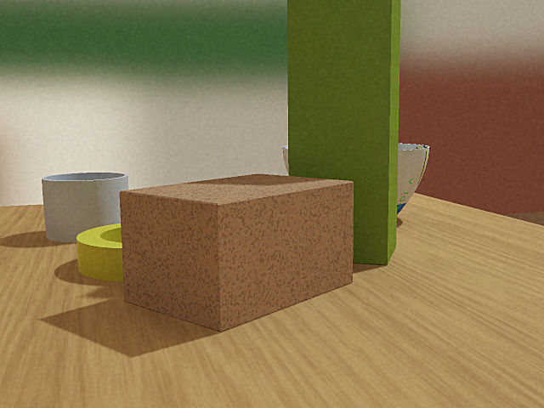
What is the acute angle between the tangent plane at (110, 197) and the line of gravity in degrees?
0
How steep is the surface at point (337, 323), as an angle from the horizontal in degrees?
0
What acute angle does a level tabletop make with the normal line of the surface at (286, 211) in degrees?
0
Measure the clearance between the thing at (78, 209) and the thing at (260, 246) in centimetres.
17.0
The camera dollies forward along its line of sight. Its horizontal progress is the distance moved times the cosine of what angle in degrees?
9
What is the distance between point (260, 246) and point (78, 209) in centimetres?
27.2
